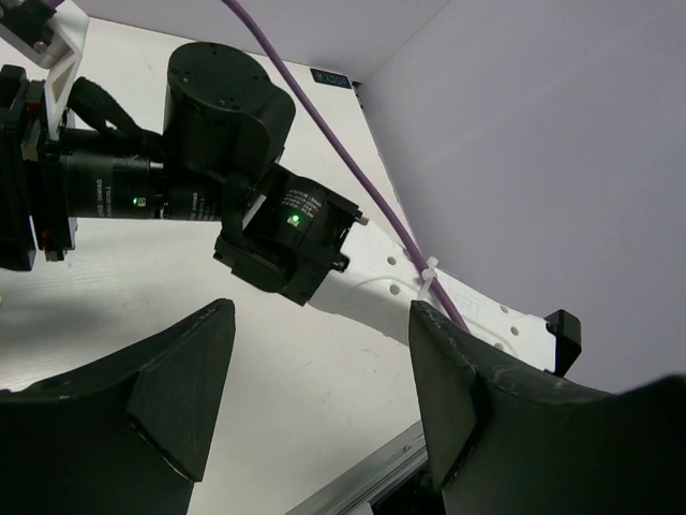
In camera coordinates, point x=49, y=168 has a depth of 23 cm.
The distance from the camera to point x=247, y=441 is 51 cm.
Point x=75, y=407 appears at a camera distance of 6 cm.
